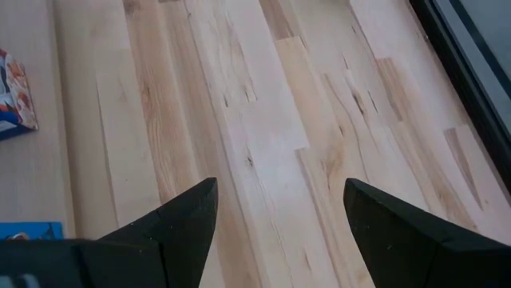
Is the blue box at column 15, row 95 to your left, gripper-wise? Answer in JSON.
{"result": true}
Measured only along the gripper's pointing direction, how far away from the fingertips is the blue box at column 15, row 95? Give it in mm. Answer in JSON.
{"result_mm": 121}
